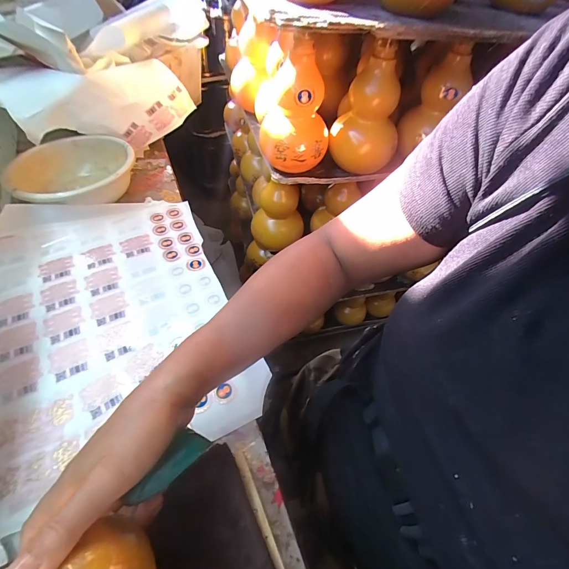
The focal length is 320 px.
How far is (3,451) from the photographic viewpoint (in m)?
0.318

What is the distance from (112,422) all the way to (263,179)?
56.9cm

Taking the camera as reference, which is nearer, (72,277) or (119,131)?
(72,277)

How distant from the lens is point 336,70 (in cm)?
58.5

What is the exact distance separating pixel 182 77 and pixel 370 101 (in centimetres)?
46.4

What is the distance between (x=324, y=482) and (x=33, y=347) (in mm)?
378

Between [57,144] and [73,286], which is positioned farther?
[57,144]

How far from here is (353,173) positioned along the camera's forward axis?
1.629 ft

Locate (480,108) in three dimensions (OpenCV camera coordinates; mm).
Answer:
(122, -109, 198)

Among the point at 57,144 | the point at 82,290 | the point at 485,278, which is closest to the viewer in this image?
the point at 485,278

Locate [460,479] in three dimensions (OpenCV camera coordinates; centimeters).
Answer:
(10.4, 11.6, 18.9)

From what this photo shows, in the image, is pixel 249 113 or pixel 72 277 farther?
pixel 249 113

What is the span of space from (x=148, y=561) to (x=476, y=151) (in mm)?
319

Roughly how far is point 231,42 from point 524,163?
0.725 metres

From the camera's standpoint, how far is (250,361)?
29.0cm

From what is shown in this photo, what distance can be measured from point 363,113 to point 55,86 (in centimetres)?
49.9

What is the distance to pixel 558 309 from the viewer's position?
0.165 m

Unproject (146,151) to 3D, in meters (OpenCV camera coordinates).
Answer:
(-0.285, -0.274, 0.658)

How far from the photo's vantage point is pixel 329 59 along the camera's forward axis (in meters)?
0.550

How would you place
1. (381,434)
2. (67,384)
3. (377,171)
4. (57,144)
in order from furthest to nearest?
(57,144), (377,171), (67,384), (381,434)

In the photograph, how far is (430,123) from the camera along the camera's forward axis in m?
0.492

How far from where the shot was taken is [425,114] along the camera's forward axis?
0.487 metres

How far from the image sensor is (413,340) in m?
0.235
